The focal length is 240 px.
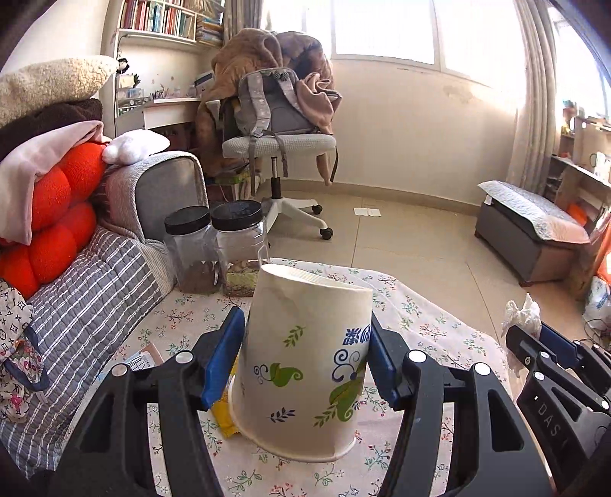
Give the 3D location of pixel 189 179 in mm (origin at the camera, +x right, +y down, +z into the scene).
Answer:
(-255, -169, 479)

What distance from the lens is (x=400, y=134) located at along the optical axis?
4.584 ft

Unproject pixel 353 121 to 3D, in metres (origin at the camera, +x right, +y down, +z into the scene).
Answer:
(0.368, -0.928, 1.451)

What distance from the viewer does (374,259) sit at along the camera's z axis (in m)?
1.001

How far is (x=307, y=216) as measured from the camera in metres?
1.147

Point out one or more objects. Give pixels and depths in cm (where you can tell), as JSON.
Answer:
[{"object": "upside-down white paper cup", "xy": [306, 363], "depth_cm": 8.1}, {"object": "bench", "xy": [531, 233]}, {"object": "floral tablecloth", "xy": [428, 325], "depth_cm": 37.5}, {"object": "office chair", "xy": [275, 145], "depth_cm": 80.7}]

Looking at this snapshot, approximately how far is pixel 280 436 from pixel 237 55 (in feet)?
4.418

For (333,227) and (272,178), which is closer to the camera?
(272,178)

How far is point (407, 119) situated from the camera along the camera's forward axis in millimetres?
1323

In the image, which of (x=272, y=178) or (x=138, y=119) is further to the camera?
(x=272, y=178)

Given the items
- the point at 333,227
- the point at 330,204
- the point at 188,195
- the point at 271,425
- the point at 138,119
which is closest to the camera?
the point at 271,425

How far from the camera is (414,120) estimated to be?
1.308 m

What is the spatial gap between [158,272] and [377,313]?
16.58 inches

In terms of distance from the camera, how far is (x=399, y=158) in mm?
1488

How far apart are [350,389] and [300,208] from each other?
4.407 ft

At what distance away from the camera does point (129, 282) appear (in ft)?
1.107

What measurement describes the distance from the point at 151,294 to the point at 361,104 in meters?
1.645

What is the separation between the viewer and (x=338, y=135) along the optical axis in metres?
1.538
